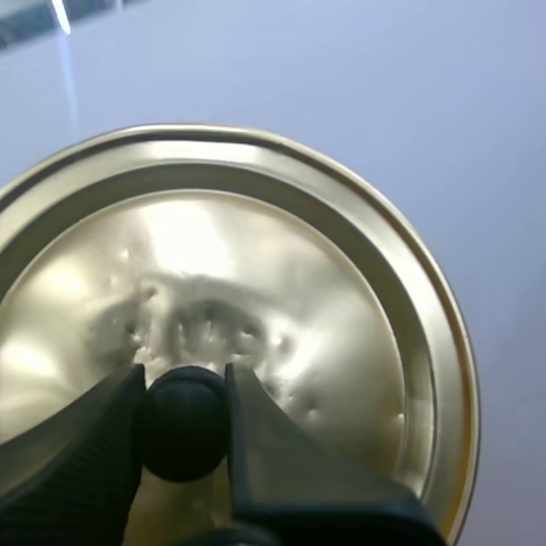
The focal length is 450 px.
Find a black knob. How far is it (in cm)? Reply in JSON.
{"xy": [184, 415], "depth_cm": 11.5}
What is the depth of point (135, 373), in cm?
11.8
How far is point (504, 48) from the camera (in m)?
0.491
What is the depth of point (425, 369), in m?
0.141
